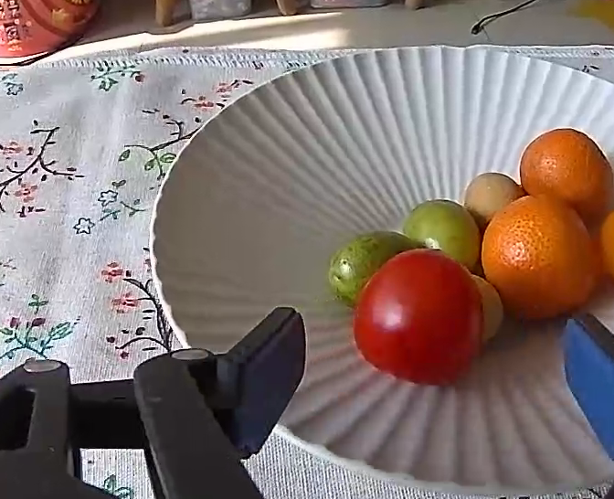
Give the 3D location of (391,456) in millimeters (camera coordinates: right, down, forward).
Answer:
(18, 49, 154)

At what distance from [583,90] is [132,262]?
19.7cm

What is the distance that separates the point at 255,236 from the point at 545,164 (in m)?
0.102

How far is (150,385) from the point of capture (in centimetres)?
9.7

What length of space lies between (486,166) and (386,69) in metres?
0.060

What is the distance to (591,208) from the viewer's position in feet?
0.721

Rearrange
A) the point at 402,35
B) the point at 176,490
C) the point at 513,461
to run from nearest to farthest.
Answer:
the point at 176,490
the point at 513,461
the point at 402,35

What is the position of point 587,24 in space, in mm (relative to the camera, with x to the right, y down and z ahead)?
(482, -390, 1066)

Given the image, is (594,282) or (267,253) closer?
(594,282)

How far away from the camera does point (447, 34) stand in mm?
1059

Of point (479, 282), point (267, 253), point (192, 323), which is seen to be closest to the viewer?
point (192, 323)

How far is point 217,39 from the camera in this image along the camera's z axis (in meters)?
1.077

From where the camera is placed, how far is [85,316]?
0.782ft

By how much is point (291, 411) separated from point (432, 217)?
92 millimetres

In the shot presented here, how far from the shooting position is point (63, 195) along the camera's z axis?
0.287m

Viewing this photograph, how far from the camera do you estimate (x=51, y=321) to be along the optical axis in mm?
235

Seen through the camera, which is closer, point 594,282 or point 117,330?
point 594,282

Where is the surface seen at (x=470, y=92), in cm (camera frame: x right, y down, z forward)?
(6.9, -6.6, 27.9)

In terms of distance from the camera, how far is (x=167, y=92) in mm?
328

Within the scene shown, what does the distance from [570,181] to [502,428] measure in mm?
94

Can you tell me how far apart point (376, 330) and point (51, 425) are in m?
0.109

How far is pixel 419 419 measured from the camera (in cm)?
17.4
